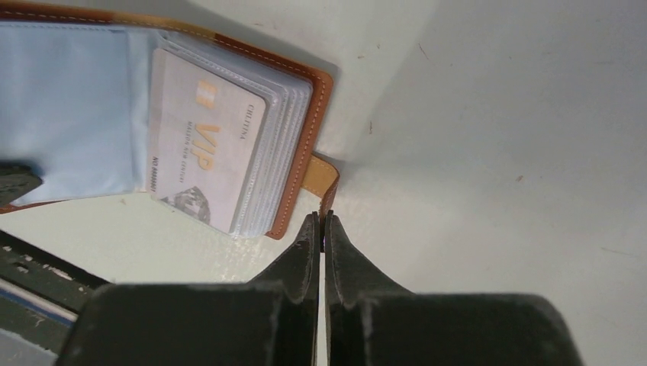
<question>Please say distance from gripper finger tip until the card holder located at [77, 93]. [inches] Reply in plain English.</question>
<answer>The gap between the jaw tips and the card holder is about 4.7 inches.</answer>
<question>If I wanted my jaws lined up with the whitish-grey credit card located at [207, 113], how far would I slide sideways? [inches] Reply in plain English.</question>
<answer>The off-center distance of the whitish-grey credit card from the gripper centerline is 2.0 inches left.</answer>
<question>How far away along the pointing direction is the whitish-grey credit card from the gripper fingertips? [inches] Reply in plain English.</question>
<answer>Along where the gripper points, the separation between its tips and the whitish-grey credit card is 1.4 inches.</answer>
